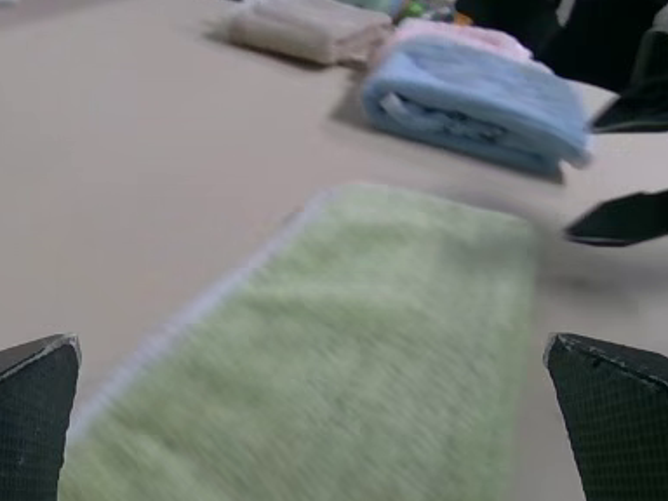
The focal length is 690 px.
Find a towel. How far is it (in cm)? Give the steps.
Location: (447, 94)
Endpoints: (371, 72), (587, 133)
Size in pixels = sqrt((587 - 371)^2 + (133 - 72)^2) = 224 px
True size: about 15.5 cm
Distance from the camera = focal length * true size / size in pixels = 690 * 15.5 / 224 = 47.7 cm
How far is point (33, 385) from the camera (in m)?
0.09
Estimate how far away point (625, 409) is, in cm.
7.9
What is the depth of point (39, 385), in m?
0.09
